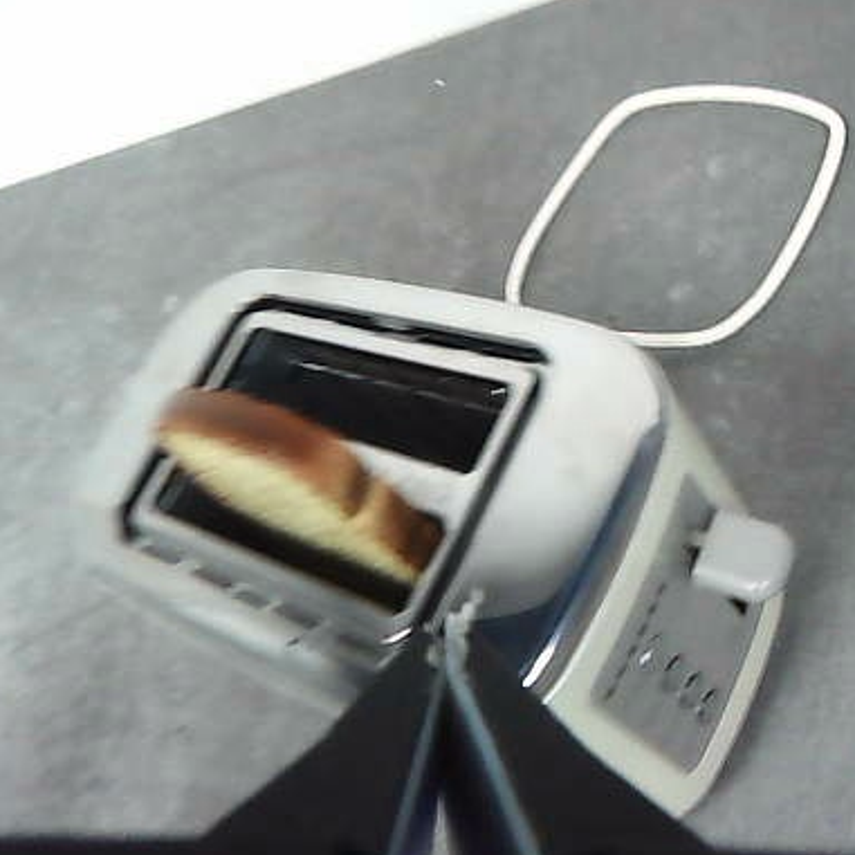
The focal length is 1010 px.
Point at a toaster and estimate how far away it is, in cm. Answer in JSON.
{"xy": [604, 555], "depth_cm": 30.6}
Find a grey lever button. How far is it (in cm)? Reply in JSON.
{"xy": [743, 562], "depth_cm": 32.9}
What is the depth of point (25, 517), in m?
0.751
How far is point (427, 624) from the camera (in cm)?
31.9
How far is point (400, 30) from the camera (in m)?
0.769
